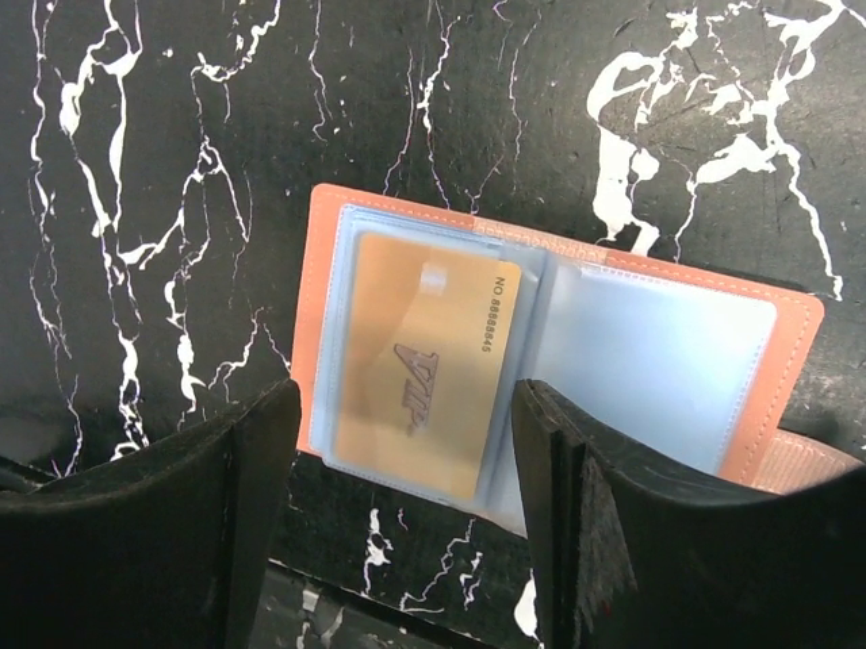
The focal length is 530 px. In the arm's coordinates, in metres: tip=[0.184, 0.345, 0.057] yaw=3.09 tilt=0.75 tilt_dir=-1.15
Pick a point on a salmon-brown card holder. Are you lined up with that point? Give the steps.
Salmon-brown card holder: at (430, 307)
Going straight down, the gripper lands at: (443, 360)
Gap right in the image ≈ -0.004 m
Gap up in the image ≈ 0.017 m
Image right, in the arm's axes = (cos(yaw), sin(yaw)) = (cos(3.09), sin(3.09)) = (-0.999, 0.052)
Image up, in the arm's axes = (-sin(yaw), cos(yaw)) = (-0.052, -0.999)
Move = gap right · image right + gap up · image up = -0.004 · (-0.999, 0.052) + 0.017 · (-0.052, -0.999) = (0.003, -0.017) m
New position = tip + move = (0.184, 0.345) + (0.003, -0.017) = (0.187, 0.328) m
Length of the move = √(0.003² + (-0.017)²) = 0.017 m
Lined up (within 0.02 m)? 0.017 < 0.02, so yes
